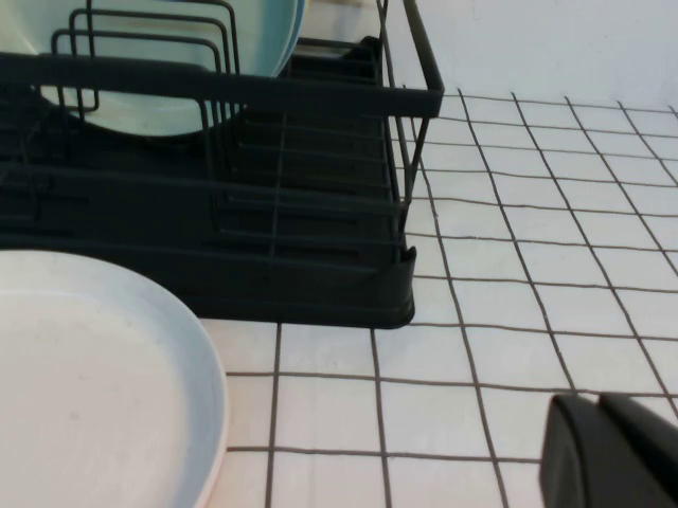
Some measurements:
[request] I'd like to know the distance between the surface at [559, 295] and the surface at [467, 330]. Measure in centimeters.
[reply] Approximately 7.3 cm
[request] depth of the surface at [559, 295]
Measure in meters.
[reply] Approximately 0.393 m
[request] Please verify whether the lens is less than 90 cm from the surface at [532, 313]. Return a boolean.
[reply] True
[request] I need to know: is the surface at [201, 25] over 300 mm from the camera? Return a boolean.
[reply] True
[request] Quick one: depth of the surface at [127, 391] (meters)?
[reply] Approximately 0.284 m
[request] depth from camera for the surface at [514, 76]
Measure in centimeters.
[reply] Approximately 59.5 cm
